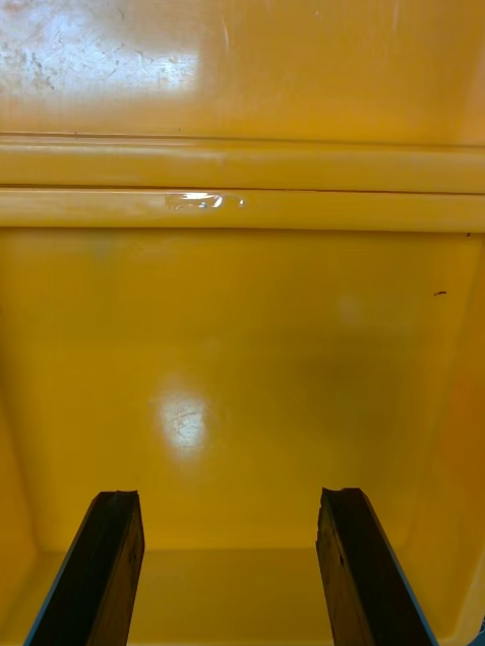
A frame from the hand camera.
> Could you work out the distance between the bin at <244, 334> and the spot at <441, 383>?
about 138 millimeters
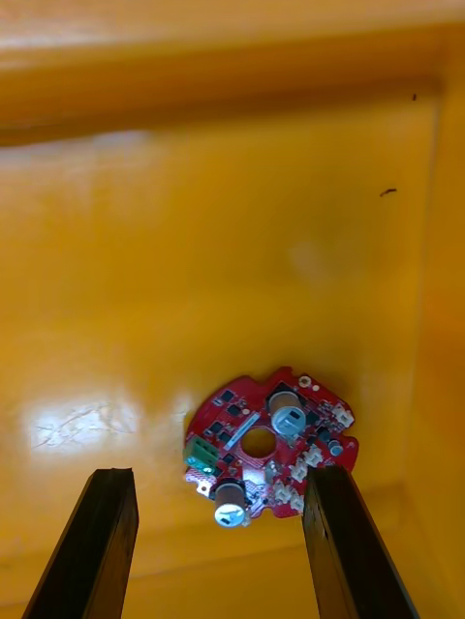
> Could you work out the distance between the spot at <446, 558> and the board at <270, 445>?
about 115 millimeters
